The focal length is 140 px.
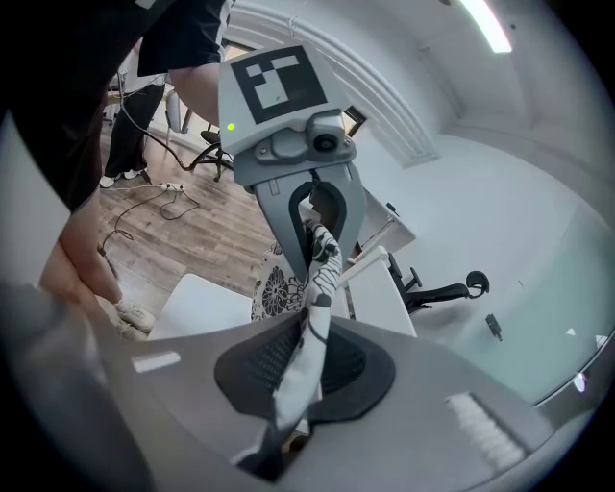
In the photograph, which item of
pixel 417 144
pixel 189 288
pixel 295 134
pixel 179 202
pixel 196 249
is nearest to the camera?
pixel 295 134

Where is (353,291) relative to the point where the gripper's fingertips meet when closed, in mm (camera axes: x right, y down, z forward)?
(102, 62, 214)

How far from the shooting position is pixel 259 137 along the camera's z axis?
9.5 centimetres

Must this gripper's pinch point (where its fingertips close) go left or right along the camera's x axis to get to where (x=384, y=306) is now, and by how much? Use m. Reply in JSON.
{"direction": "right", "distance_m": 0.143}

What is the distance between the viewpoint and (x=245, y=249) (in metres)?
1.18

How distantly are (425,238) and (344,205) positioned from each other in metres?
1.94

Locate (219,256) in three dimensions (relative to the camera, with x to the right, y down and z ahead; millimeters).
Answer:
(-700, 103, 981)

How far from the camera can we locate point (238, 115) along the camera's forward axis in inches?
3.02

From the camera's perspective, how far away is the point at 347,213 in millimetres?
124

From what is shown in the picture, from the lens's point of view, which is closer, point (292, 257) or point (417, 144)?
point (292, 257)

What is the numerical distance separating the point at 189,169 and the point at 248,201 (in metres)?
0.87

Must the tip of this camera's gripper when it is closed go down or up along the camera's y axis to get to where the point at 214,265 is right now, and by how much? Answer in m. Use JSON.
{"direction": "down", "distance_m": 0.113}

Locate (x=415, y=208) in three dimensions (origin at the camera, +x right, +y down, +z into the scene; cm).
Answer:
(147.2, -49.0, 177.9)

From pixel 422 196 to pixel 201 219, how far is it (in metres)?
2.66

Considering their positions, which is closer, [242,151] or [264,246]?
[242,151]

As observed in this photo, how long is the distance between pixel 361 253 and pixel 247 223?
4.929 feet

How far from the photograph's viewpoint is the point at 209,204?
122.2 centimetres

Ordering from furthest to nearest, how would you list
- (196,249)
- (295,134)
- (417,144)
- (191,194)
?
(417,144) > (191,194) > (196,249) > (295,134)

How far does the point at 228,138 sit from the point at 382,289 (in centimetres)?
31.9

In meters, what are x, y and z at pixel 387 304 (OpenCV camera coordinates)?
(0.141, 0.116, 0.241)

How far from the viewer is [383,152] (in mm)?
2047

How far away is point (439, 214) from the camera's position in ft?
4.69

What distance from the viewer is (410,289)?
1416 mm

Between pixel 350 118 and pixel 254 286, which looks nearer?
pixel 254 286

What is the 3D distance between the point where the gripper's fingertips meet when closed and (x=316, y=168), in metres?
0.12

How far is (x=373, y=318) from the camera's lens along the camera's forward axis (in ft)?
0.81

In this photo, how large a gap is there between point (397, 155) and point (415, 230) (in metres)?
1.41
